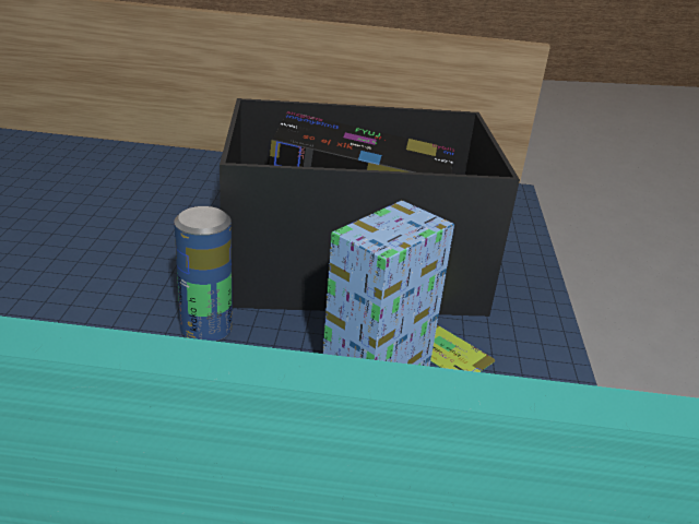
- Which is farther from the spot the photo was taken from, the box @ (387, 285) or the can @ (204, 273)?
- I'd go with the can.
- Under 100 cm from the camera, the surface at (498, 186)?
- Yes
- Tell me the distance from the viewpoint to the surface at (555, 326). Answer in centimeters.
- It's roughly 79.5 cm from the lens.
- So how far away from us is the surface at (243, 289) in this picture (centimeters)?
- 76.7 cm.
